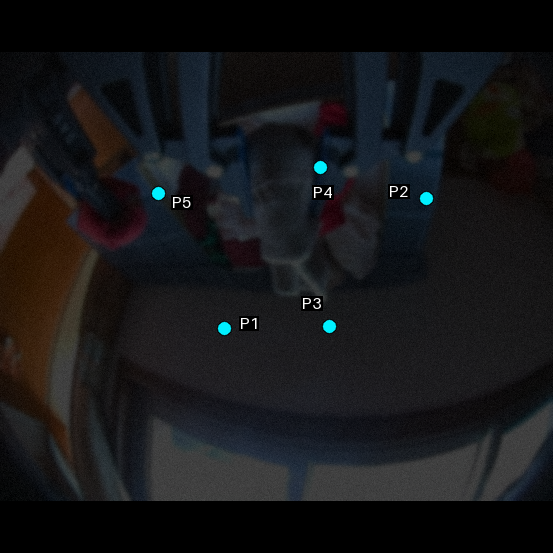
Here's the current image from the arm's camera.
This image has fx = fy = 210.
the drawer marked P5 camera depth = 9.8 inches
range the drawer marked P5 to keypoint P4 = 10.5 inches
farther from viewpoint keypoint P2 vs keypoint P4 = keypoint P2
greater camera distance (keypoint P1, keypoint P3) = keypoint P1
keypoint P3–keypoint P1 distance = 9.4 inches
